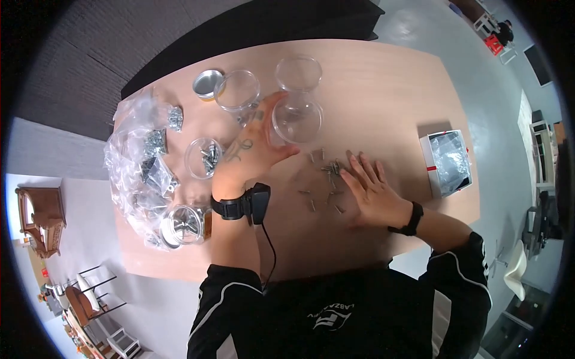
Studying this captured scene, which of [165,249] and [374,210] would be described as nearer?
[374,210]

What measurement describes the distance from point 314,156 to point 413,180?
278 millimetres

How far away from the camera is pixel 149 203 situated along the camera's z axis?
397 mm

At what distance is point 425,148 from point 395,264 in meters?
0.429

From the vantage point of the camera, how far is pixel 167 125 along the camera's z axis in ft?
1.331

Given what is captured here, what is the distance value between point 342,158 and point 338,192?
0.080 meters

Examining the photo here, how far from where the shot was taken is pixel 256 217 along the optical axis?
31.8 centimetres

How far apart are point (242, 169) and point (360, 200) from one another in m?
0.253

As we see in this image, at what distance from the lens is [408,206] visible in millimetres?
319

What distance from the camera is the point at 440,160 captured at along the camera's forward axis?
1.290 ft

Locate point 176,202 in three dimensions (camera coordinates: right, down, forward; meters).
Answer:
(-0.296, 0.043, 0.421)

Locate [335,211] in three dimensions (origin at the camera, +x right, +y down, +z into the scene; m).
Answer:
(0.107, 0.058, 0.409)

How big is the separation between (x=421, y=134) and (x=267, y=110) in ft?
1.454

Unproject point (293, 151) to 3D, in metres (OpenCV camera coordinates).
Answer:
(0.009, -0.057, 0.310)

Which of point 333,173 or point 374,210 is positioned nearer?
point 374,210

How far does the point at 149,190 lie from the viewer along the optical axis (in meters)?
0.415

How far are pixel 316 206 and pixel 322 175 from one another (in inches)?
2.73

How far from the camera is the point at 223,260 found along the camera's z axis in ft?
1.026

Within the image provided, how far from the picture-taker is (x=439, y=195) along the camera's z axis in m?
0.369

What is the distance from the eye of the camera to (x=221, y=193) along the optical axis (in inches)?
10.68
